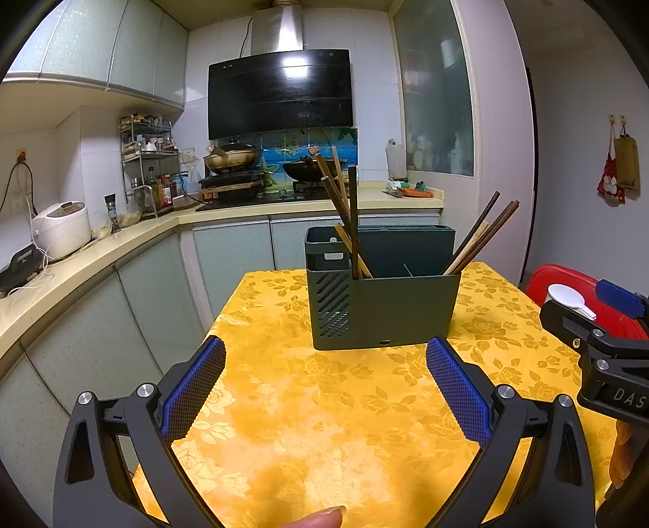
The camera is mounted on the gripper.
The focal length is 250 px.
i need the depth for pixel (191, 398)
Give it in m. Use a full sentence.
In camera coordinates, pixel (191, 398) has a depth of 0.074 metres.
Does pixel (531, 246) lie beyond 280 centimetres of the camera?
No.
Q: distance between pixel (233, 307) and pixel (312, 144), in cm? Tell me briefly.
Straight-line distance, pixel (233, 307) to pixel (312, 144): 124.7 centimetres.
